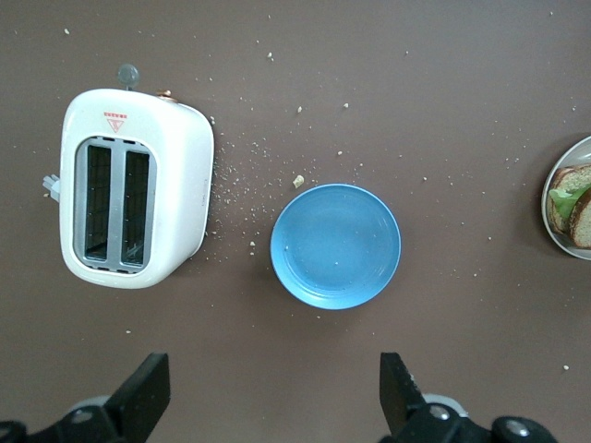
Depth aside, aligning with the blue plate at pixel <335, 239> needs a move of sixty-seven millimetres to the right and five millimetres up.
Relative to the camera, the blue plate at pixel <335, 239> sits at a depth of five hundred fifty-eight millimetres.
